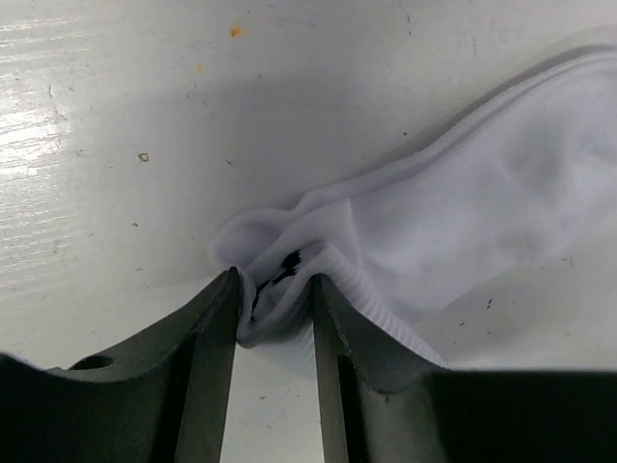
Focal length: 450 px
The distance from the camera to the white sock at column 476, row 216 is 18 centimeters.
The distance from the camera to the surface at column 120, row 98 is 12 centimeters.
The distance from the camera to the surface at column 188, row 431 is 9 centimeters.
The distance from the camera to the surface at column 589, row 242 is 21 centimeters.
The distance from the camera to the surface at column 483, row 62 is 14 centimeters.
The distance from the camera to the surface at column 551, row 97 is 16 centimeters.
